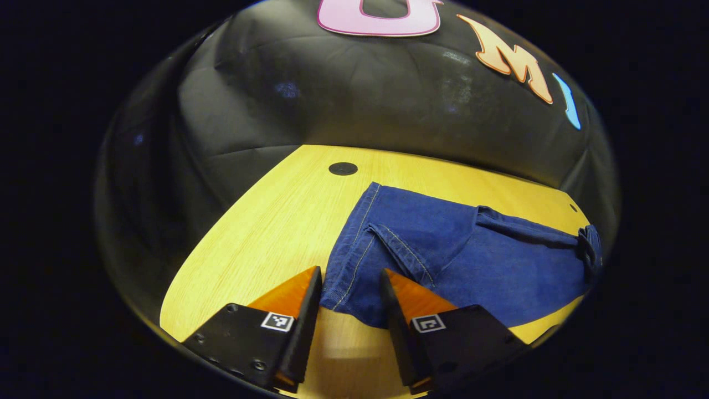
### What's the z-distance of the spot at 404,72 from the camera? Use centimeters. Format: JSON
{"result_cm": 9.6}

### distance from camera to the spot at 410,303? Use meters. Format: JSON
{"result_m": 0.047}

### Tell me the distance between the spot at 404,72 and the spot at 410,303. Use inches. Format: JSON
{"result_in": 6.3}

